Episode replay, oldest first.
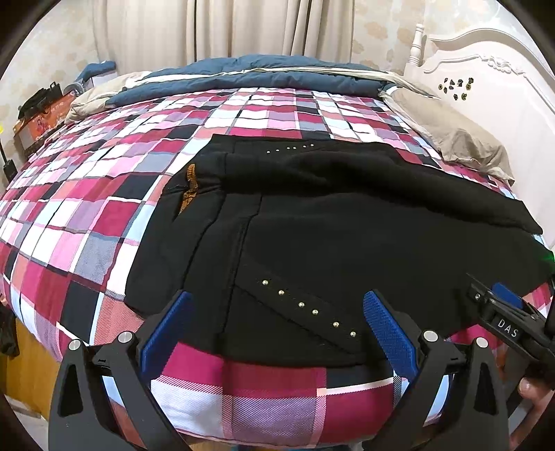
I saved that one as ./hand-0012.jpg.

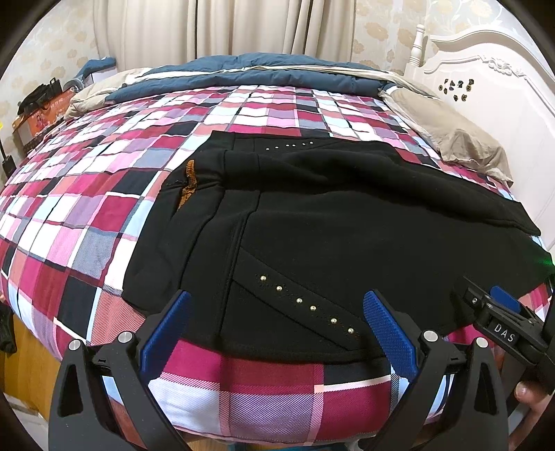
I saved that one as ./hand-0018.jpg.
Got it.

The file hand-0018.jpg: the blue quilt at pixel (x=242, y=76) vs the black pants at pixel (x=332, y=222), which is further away The blue quilt, it's more distant.
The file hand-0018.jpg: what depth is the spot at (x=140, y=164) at About 27.6 centimeters.
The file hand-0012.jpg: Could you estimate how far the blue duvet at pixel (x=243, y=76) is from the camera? 65.1 centimeters.
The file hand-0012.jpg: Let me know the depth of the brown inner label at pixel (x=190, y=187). Estimated at 24.0 centimeters.
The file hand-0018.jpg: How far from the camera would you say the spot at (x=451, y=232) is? I'd estimate 22.2 centimeters.
